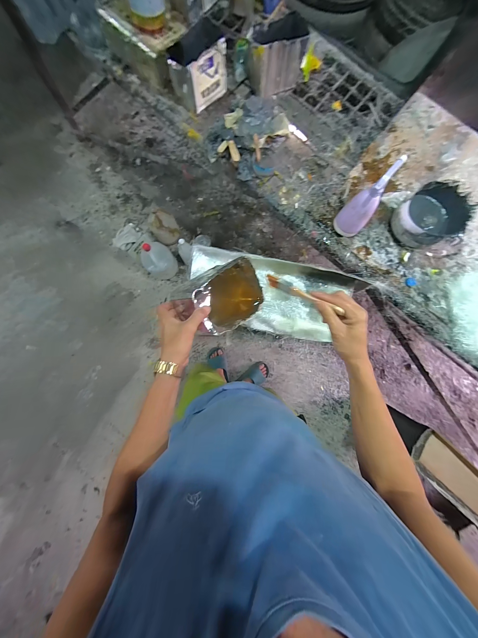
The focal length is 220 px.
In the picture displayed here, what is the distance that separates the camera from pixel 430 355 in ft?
4.61

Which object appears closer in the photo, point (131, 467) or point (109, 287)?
point (131, 467)

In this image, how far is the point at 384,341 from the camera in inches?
55.39

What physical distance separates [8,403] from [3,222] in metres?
1.13

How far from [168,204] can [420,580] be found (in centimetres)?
172.7

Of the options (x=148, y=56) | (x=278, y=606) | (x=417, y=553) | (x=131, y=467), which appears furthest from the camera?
(x=148, y=56)

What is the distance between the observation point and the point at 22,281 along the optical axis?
1402 millimetres

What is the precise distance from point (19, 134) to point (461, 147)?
94.72 inches

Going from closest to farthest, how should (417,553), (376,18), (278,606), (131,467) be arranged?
(278,606)
(417,553)
(131,467)
(376,18)

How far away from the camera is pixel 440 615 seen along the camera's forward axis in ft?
0.54

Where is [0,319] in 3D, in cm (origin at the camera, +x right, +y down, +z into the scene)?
(-145.9, 0.5, 137.3)

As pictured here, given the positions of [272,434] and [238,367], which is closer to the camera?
[272,434]

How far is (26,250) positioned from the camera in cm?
142.9

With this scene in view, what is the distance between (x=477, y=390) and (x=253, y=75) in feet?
6.54

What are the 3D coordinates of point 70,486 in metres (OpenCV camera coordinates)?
(-0.986, 0.981, 1.317)

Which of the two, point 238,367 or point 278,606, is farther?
point 238,367

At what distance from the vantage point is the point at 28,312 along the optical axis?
1380mm

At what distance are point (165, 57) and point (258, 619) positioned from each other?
1.12 meters

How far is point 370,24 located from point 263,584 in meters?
2.23

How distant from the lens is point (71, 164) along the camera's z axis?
1.50m

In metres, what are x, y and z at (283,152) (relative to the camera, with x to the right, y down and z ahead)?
(0.148, -0.558, 0.753)

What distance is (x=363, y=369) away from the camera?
1.213ft

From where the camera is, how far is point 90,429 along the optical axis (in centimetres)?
134.4
